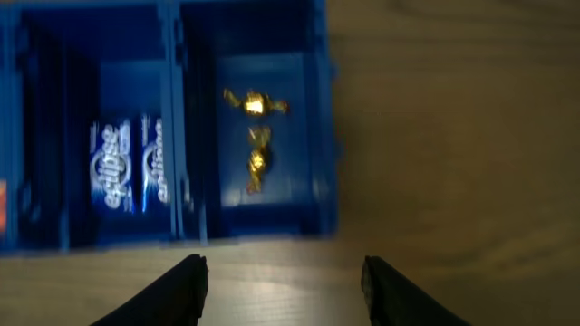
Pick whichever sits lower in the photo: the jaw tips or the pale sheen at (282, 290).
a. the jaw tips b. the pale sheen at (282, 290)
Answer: b
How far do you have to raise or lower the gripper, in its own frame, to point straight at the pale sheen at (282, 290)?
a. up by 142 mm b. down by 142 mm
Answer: b
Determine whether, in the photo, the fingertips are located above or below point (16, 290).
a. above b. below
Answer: a
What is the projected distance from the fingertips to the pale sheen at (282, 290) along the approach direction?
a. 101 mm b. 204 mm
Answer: a
